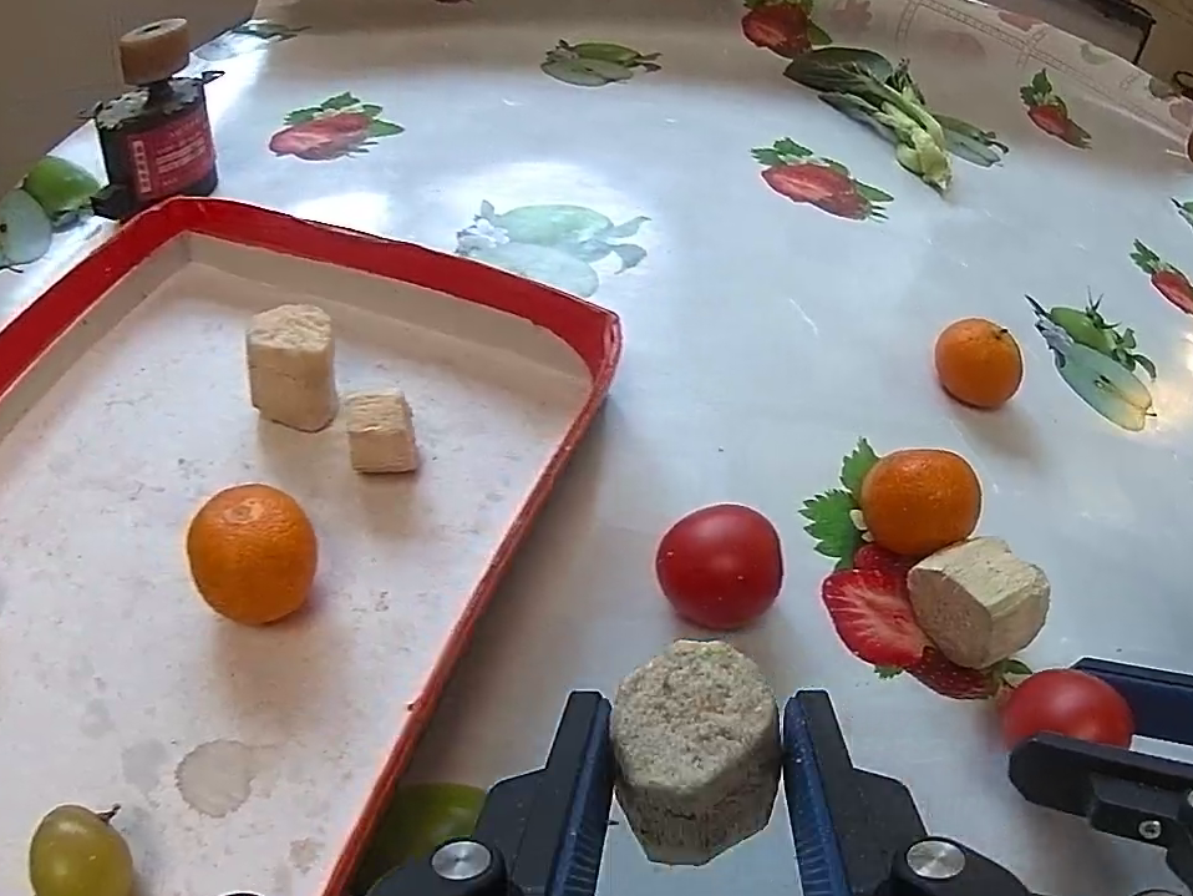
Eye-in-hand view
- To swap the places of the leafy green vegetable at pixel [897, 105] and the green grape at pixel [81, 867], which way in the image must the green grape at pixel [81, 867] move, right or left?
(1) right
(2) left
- (1)
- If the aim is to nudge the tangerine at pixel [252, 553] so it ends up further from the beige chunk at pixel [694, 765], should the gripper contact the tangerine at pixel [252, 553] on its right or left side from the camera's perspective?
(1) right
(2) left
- (1)
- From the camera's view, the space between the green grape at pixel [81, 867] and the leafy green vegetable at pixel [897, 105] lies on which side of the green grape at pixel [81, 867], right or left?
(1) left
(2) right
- (2)
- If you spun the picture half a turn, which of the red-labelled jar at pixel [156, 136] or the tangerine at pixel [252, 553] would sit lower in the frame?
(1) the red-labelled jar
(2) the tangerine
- (1)
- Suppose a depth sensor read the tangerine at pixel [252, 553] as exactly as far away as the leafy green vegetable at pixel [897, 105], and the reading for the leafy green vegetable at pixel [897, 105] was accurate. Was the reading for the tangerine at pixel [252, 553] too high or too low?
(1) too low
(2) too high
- (2)
